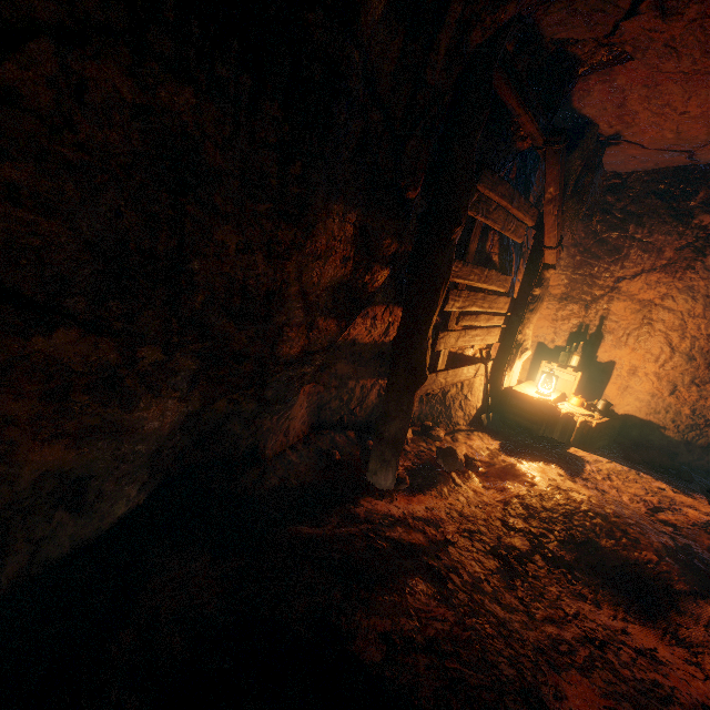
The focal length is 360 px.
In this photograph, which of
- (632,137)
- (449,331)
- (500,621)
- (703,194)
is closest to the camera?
(500,621)

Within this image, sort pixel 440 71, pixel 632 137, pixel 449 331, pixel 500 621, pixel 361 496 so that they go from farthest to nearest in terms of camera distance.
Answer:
1. pixel 632 137
2. pixel 449 331
3. pixel 361 496
4. pixel 440 71
5. pixel 500 621

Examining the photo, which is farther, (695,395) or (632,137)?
(695,395)

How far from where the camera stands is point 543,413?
5.41 metres

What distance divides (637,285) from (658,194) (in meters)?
1.50

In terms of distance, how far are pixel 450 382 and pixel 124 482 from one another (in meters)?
3.68

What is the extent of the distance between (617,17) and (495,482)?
15.1 ft

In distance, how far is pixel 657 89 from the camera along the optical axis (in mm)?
3912

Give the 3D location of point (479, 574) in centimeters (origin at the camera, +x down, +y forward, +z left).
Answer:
(176, 286, -101)

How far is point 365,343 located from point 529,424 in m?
3.24

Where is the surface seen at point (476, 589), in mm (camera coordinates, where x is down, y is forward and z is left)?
(1749, 2646, -906)

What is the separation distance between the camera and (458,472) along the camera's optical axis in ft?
14.1

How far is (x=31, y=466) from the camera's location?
2045mm

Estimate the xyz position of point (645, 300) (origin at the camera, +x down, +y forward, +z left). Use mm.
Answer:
(-941, 6086, -4973)

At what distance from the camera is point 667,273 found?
5.85 m

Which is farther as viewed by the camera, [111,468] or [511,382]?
[511,382]

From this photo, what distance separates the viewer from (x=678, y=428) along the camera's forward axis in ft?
18.7

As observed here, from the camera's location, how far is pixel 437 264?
10.1ft

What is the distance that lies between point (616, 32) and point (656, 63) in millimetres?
569

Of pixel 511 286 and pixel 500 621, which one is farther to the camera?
pixel 511 286

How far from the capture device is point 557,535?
134 inches

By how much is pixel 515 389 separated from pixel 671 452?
2.65m

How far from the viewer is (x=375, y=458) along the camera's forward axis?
12.1 ft
